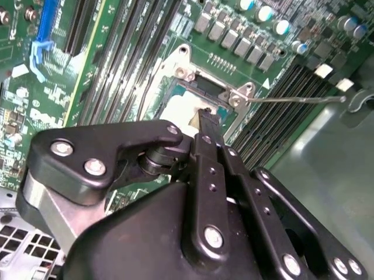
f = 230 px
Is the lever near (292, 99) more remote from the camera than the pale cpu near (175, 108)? nope
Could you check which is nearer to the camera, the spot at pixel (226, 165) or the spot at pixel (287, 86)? the spot at pixel (226, 165)
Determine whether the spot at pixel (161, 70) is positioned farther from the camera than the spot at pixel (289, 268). yep
